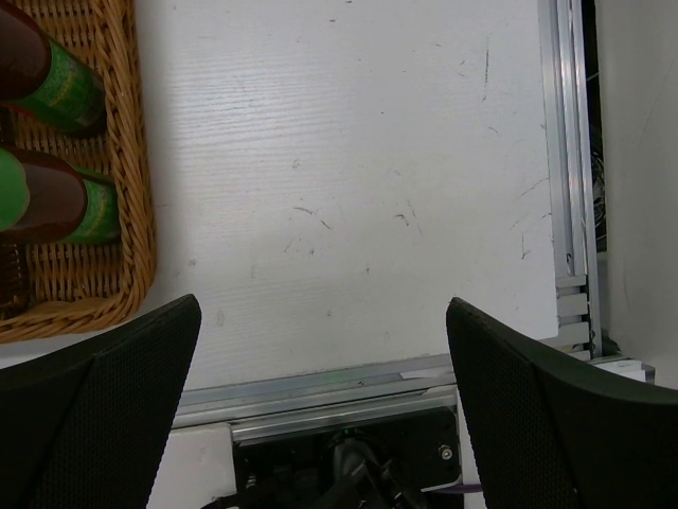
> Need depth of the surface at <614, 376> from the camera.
Around 7.9 centimeters
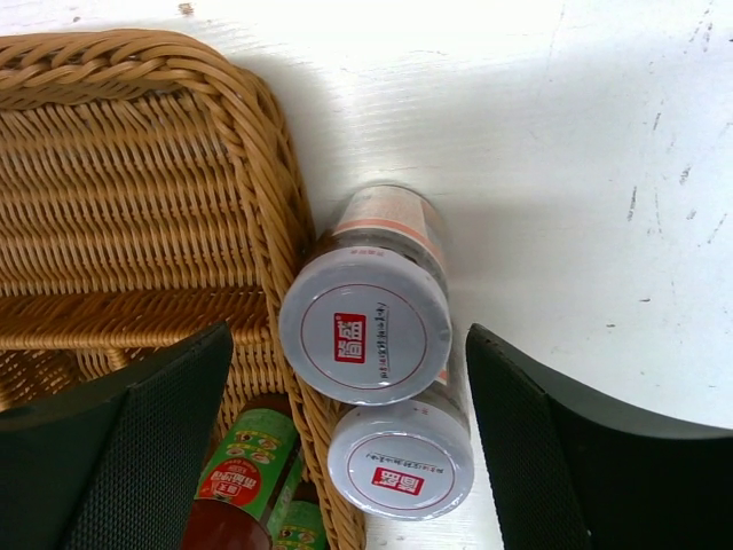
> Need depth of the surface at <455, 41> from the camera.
Around 19.4 centimeters
